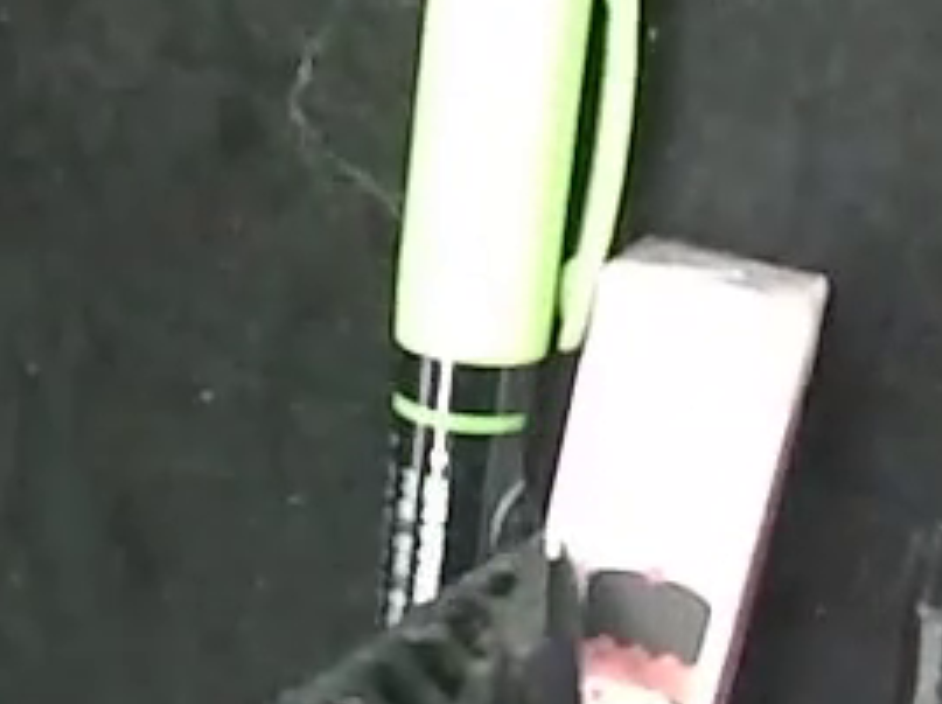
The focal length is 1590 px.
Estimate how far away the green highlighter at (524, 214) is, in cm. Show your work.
Physical span ≈ 1.6 cm
Edge pixels: (403, 202), (615, 224)
Apparent span = √((615 - 403)² + (224 - 202)²) = 213 px
Distance = focal length · physical span / apparent span = 1590 · 1.6 / 213 = 11.9 cm
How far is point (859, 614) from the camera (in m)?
0.14
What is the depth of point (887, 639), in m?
0.14
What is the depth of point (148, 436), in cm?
13.7
